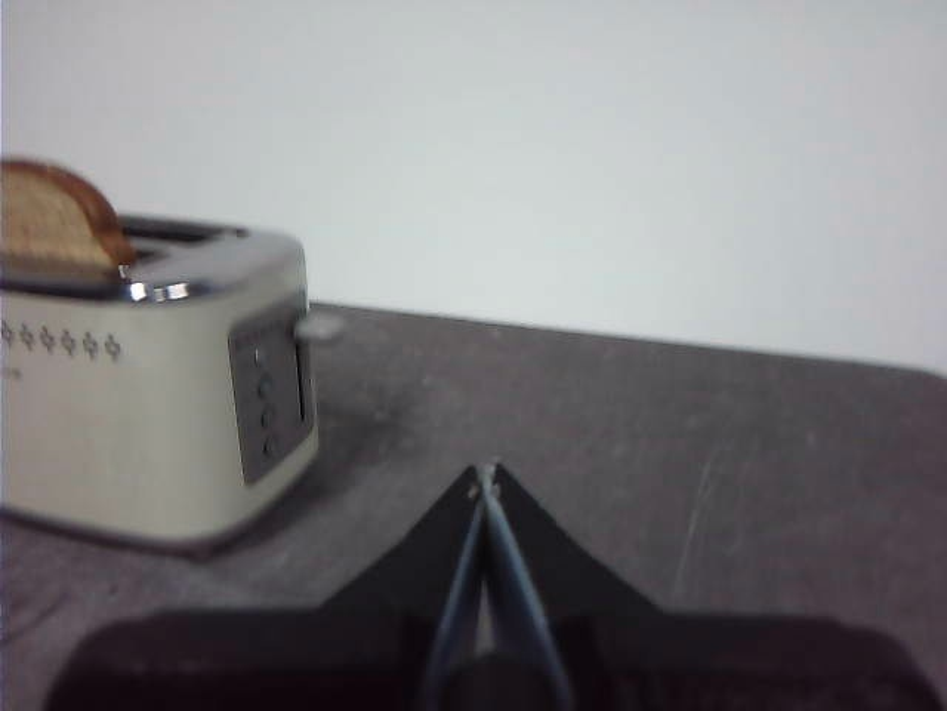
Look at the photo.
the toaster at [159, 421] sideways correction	Left by 0.179 m.
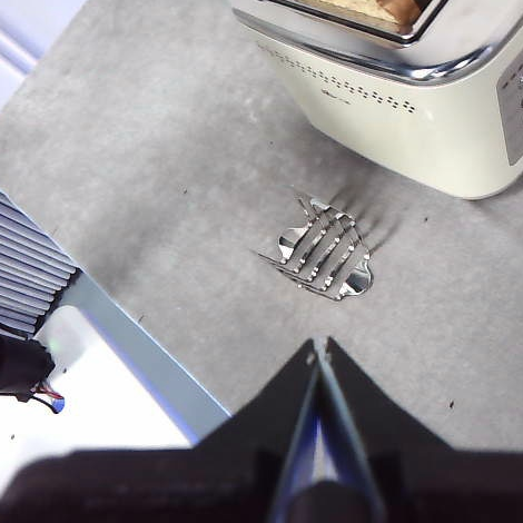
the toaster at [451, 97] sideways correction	Right by 0.081 m.
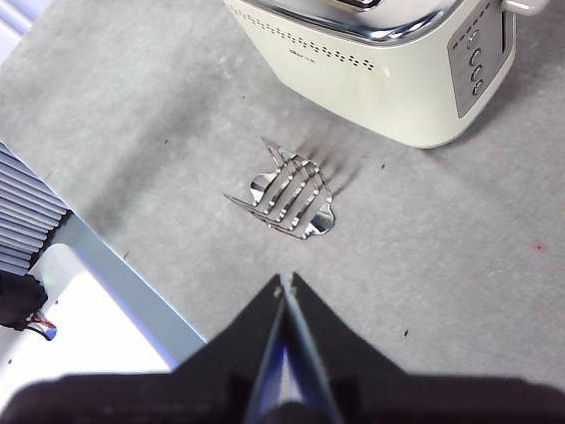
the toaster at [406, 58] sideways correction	Right by 0.083 m.
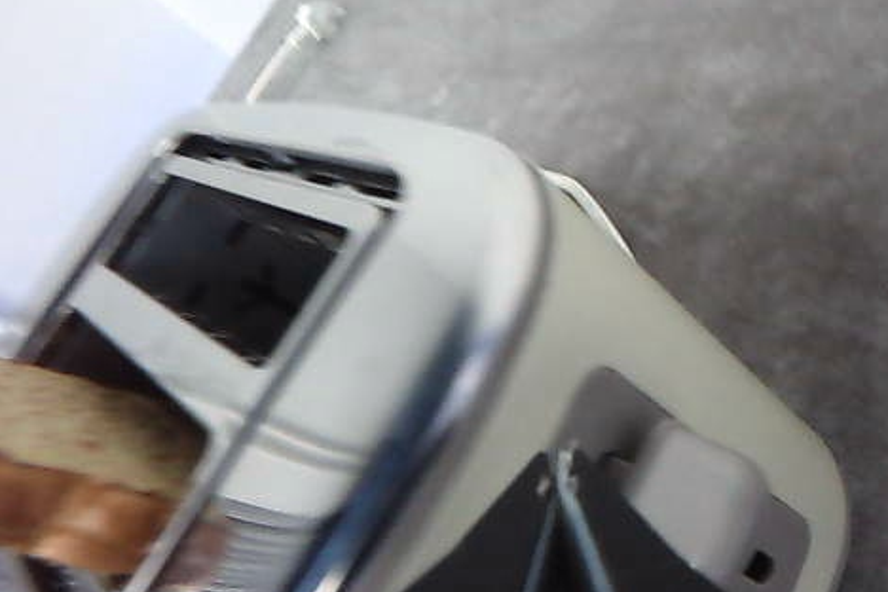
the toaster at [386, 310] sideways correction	Left by 0.035 m.
